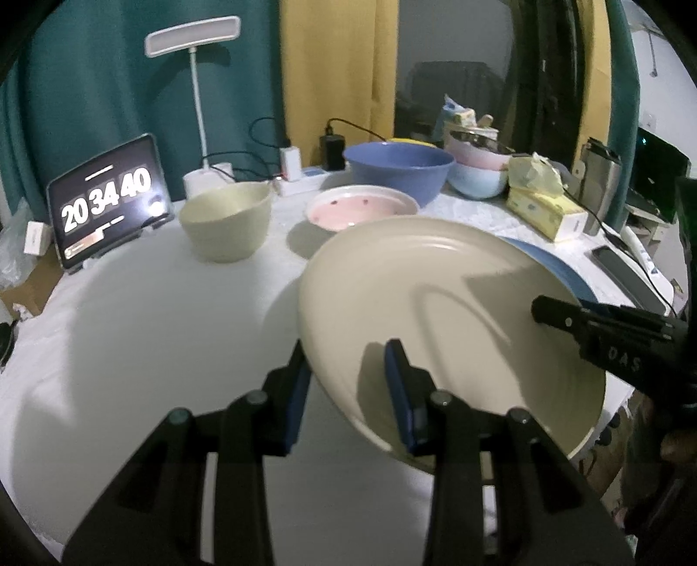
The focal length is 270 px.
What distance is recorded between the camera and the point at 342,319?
13.5 cm

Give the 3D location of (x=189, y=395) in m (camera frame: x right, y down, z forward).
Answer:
(-0.118, 0.086, 0.161)

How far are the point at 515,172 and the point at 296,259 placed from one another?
1.150 ft

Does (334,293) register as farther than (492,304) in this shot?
No

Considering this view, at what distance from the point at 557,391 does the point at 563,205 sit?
0.32 meters

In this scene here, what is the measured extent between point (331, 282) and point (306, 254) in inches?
6.50

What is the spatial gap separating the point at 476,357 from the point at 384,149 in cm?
37.3

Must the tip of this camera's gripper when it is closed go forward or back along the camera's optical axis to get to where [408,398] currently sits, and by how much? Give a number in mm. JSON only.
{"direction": "back", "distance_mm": 52}

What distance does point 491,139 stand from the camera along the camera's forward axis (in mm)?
380

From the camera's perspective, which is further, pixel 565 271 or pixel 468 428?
pixel 565 271

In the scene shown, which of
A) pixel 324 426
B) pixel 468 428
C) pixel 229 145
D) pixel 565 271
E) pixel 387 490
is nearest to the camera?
pixel 468 428

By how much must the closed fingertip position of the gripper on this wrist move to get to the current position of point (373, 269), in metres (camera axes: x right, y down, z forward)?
(0.017, -0.042, 0.040)

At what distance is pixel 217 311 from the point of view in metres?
0.23

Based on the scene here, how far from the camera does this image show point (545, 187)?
306 millimetres

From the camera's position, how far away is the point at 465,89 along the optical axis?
76.8cm

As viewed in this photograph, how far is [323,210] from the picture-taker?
29.9 cm

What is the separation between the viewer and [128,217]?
0.33 m

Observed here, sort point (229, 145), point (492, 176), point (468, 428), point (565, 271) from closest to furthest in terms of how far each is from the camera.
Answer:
1. point (468, 428)
2. point (565, 271)
3. point (492, 176)
4. point (229, 145)

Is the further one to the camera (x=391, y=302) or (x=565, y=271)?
(x=565, y=271)

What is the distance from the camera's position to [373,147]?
0.40 m

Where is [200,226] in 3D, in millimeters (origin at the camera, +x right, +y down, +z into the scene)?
(-150, -56, 241)

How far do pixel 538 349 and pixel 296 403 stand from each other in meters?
0.15

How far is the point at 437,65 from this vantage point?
0.65 m

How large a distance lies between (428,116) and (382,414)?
3.009 ft

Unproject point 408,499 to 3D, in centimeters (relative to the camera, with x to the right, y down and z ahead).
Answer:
(3.4, 12.3, 10.9)

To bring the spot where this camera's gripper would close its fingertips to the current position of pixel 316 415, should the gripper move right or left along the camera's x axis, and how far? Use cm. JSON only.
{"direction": "left", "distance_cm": 1.9}

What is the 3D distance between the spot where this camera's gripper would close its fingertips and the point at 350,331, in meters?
0.01
